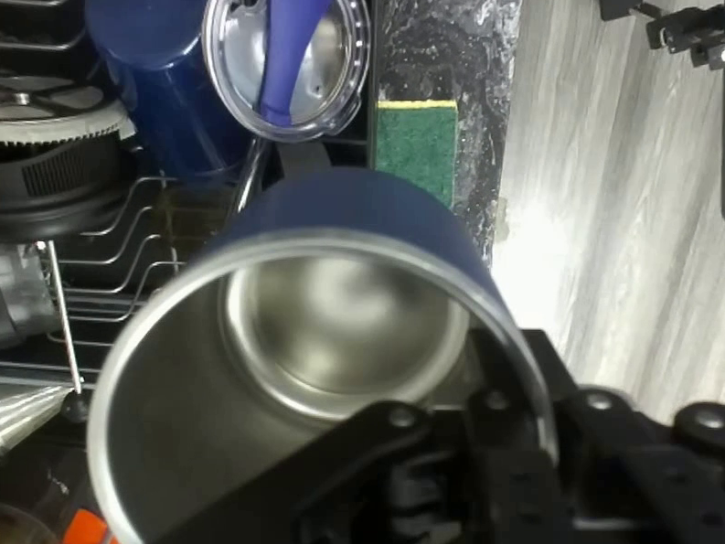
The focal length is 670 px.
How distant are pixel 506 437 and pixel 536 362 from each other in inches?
1.03

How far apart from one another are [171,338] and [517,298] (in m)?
1.551

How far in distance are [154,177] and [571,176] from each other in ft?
3.917

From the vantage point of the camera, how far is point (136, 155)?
1.312ft

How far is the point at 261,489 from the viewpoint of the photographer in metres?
0.100

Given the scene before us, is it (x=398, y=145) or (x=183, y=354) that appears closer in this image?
(x=183, y=354)

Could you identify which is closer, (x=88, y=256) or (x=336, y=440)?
(x=336, y=440)

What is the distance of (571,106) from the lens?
1.395 m

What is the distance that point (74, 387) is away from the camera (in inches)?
18.34

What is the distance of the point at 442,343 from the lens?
0.731 feet

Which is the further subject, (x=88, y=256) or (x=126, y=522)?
(x=88, y=256)

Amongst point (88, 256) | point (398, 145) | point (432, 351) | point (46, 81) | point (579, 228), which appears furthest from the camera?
point (579, 228)

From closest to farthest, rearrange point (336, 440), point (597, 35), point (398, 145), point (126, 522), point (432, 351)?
point (336, 440), point (126, 522), point (432, 351), point (398, 145), point (597, 35)

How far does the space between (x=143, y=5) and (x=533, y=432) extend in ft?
0.914

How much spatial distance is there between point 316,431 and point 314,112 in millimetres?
183

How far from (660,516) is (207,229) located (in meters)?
0.437

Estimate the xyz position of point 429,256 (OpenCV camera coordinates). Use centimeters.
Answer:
(1.3, -0.3, 12.8)

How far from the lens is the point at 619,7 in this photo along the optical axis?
4.000 feet

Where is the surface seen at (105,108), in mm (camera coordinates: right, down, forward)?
(-126, -81, 340)

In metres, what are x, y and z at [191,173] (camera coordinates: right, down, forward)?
(-0.103, -0.059, 0.412)

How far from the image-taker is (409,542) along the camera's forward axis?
4.73 inches

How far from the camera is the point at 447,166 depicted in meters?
0.509

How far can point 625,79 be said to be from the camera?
4.439ft
